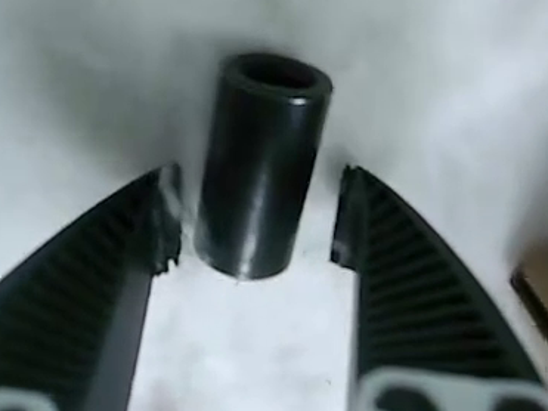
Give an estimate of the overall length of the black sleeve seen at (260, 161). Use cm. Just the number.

4.4

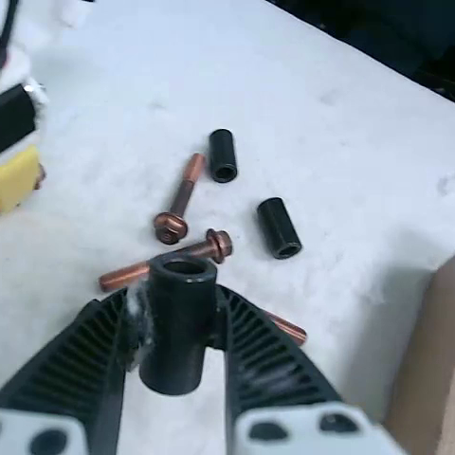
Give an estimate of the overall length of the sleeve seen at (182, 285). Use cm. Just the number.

4.3

